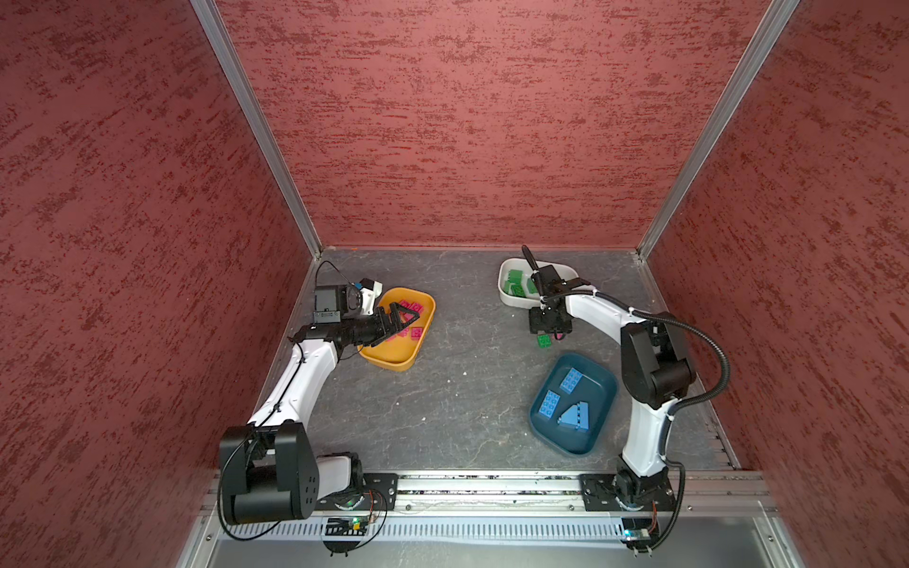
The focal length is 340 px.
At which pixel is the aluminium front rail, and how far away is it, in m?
(728, 492), 0.768 m
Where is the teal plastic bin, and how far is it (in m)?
(598, 386), 0.915 m
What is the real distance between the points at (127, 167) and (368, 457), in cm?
72.5
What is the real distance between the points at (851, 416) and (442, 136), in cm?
103.5
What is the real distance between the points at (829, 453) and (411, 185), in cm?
113.4
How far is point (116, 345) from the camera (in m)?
0.550
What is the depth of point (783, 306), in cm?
73.2
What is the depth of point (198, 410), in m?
0.718
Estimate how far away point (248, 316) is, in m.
0.885
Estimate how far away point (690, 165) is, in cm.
99.9
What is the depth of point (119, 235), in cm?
55.7
